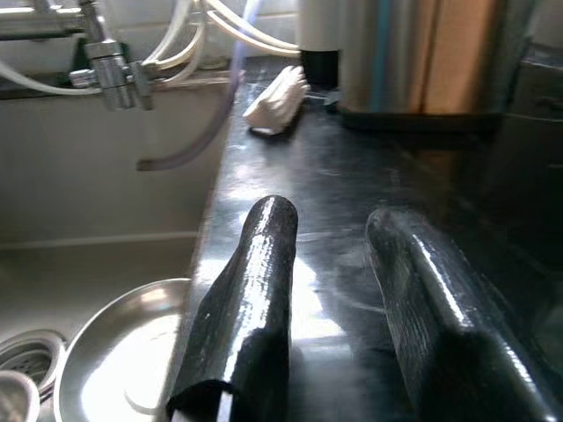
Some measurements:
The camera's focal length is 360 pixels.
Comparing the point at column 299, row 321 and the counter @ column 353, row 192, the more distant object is the counter @ column 353, row 192.
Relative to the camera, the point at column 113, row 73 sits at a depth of 284 mm.
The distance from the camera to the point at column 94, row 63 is 280 mm.
